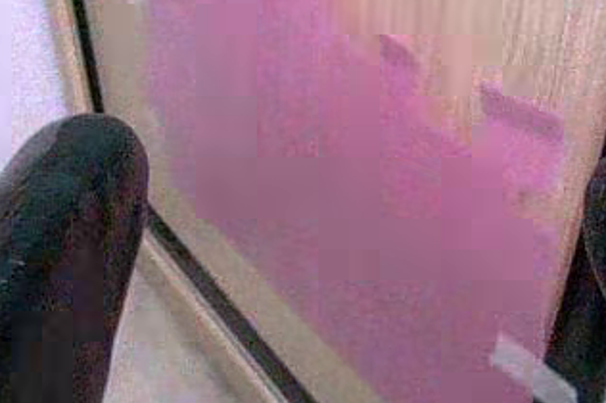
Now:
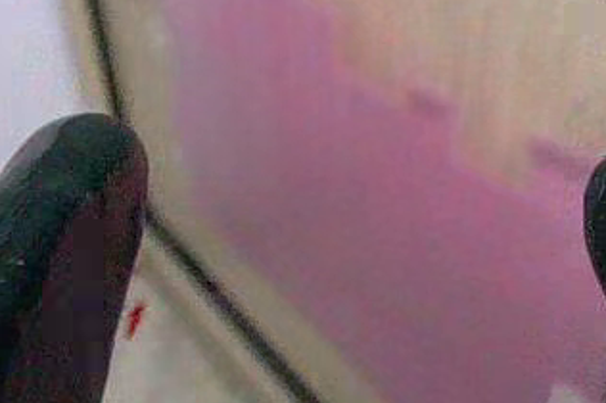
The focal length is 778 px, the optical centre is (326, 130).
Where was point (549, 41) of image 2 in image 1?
[504, 1]
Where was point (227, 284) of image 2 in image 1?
[194, 247]
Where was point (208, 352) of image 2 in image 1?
[173, 314]
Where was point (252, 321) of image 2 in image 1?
[217, 284]
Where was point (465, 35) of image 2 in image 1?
out of view
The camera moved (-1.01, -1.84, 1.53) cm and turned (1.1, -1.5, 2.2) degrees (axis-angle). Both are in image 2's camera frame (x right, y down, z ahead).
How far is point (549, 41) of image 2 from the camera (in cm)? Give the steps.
In image 1: (504, 1)
Lens distortion: small
Without the rotation = (504, 1) rotated by (-1.1, 1.5, -2.2) degrees = (520, 8)
Parallax in y = 8 - 41 = -33 px
Pixels from centre = 8 - 130 = -122 px
Depth = (focal length × move down - pixels from centre × move ahead) / parallax = (778 × (-1.84) - (-122) × 1.53) / (-33) = (-1431.52 - (-186.66)) / (-33) = -1244.86 / (-33) = 37.7 cm
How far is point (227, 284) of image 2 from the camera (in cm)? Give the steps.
In image 1: (194, 247)
Lens distortion: small
Without the rotation = (194, 247) rotated by (-1.1, 1.5, -2.2) degrees = (219, 266)
Parallax in y = 266 - 284 = -18 px
Pixels from centre = 266 - 130 = 136 px
Depth = (focal length × move down - pixels from centre × move ahead) / parallax = (778 × (-1.84) - 136 × 1.53) / (-18) = (-1431.52 - 208.08) / (-18) = -1639.6 / (-18) = 91.1 cm
